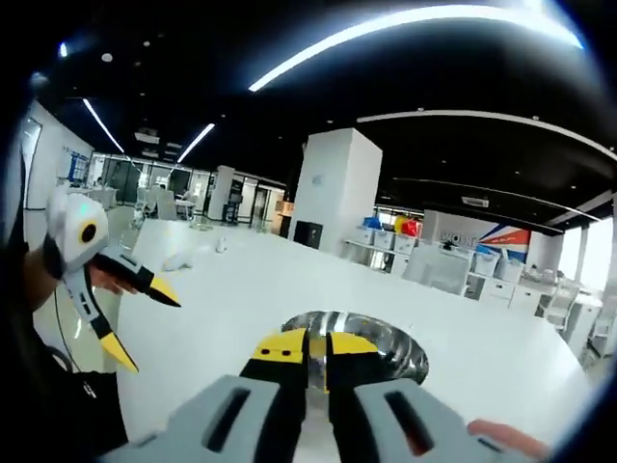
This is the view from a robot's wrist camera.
- Can you estimate how far the bowl near (405,352) is from the spot at (285,74) in metres? Just the number.
= 2.97
- If I'm looking through this camera, how far away is the spot at (368,165) in metres? Just the number.
= 3.42
- Distance of the spot at (344,241) relative to the spot at (333,72) in metres? Just the number.
= 2.45
